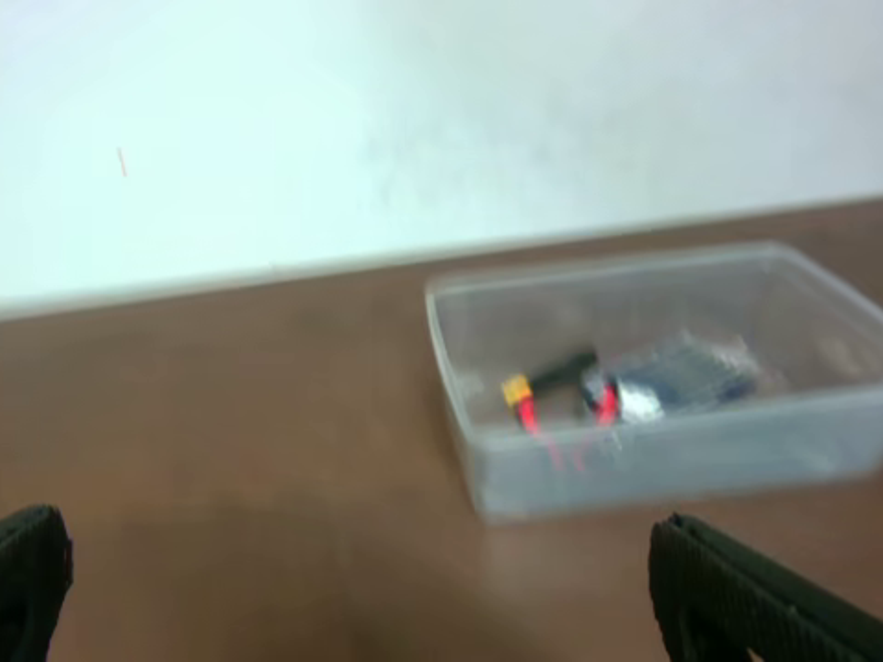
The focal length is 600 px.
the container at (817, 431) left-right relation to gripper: right
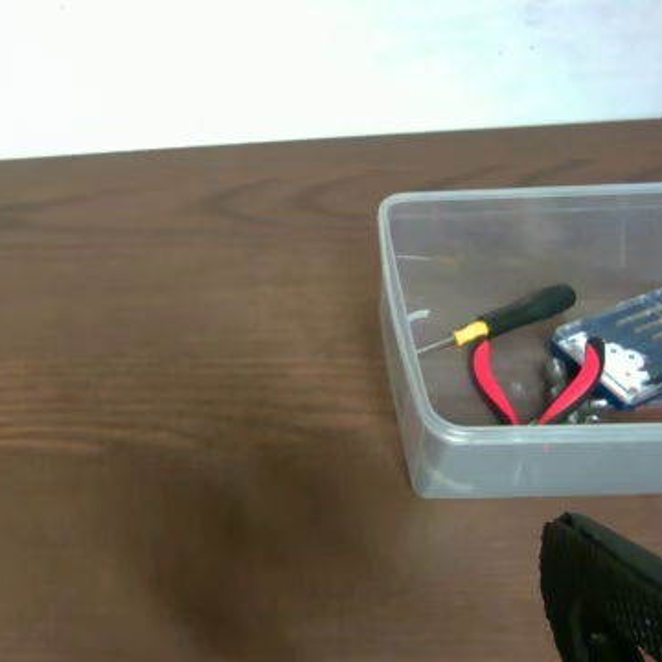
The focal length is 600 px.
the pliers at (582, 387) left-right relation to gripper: right
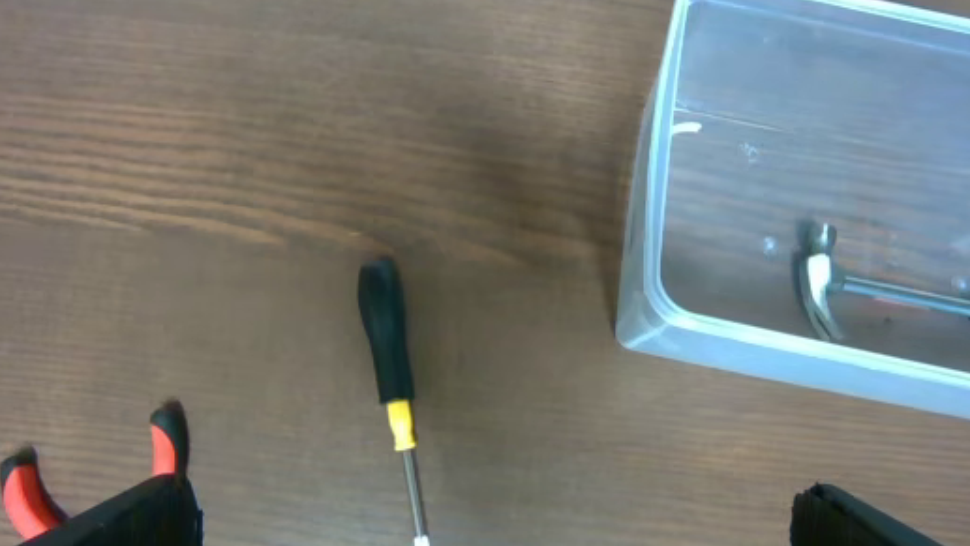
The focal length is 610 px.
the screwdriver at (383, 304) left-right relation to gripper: left
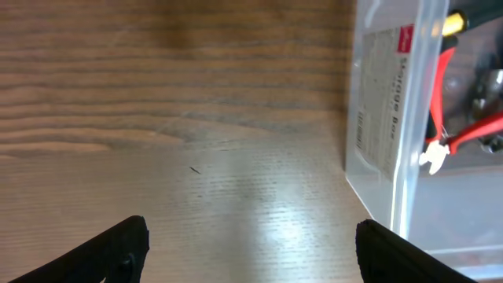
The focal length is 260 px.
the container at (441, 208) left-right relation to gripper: right
